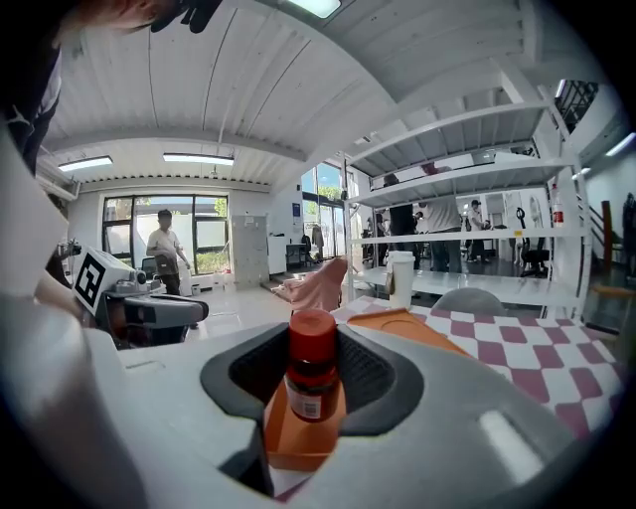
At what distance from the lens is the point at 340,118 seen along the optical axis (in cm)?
183.4

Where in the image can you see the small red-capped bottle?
(312, 378)

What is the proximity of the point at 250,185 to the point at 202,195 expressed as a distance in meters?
1.40

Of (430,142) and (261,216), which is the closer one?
(430,142)

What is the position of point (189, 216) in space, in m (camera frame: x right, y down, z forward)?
(-3.342, -0.947, 3.239)

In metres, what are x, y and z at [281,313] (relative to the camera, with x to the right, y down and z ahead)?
(-0.536, 0.984, 2.261)

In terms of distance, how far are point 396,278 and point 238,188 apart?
438.0 cm

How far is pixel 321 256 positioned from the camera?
17.740 feet

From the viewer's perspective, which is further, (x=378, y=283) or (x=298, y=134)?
(x=298, y=134)

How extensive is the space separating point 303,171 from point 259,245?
2096mm

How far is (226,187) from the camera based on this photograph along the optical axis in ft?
11.34

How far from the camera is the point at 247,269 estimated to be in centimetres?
356.3

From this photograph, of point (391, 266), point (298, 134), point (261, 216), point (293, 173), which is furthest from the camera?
point (261, 216)

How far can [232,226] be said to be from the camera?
3332mm

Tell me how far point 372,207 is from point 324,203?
423.2cm

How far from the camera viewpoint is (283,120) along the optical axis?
71.33 inches

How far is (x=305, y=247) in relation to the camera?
16.060 feet

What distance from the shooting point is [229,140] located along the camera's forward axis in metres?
1.88
